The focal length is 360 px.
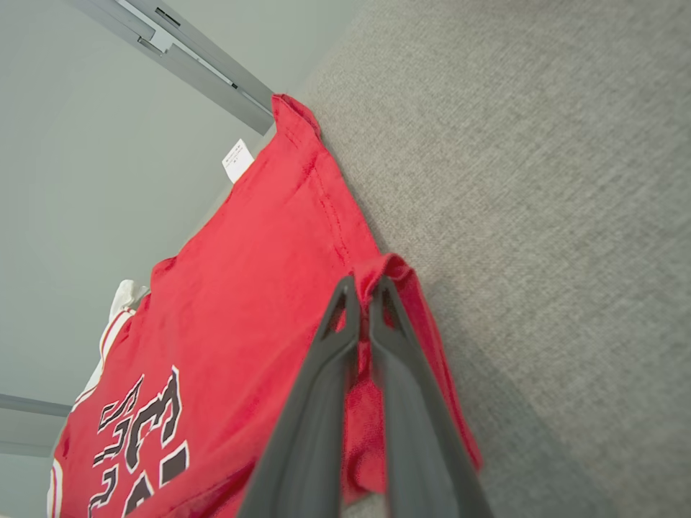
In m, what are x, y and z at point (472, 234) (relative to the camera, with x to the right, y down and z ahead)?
(0.041, -0.008, 0.114)

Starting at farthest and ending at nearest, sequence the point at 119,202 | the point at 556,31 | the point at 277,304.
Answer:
the point at 119,202, the point at 277,304, the point at 556,31

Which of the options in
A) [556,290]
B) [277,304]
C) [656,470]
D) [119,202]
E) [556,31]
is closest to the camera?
[656,470]

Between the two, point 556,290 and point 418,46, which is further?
point 418,46

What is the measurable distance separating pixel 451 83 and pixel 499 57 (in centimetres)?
2.0

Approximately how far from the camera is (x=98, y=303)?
2.338 feet

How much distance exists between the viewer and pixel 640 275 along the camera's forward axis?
0.261 ft

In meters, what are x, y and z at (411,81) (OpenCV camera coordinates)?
(0.032, -0.086, 0.170)

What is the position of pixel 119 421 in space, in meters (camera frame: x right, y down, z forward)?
(-0.158, 0.114, 0.244)

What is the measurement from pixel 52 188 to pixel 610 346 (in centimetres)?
70.5

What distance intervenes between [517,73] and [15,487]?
3.907 feet

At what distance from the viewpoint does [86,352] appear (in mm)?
795

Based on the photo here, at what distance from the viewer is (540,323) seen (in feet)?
0.297

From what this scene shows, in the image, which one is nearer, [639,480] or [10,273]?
[639,480]

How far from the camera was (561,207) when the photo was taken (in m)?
0.097

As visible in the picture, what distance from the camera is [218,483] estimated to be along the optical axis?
0.129 metres

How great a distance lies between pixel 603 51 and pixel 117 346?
38.2 cm

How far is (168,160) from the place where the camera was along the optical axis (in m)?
0.569

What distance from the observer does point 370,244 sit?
0.138 meters

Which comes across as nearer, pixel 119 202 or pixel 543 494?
pixel 543 494

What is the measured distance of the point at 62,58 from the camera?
17.24 inches

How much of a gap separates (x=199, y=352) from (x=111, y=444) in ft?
0.389

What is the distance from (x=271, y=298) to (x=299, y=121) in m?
0.112
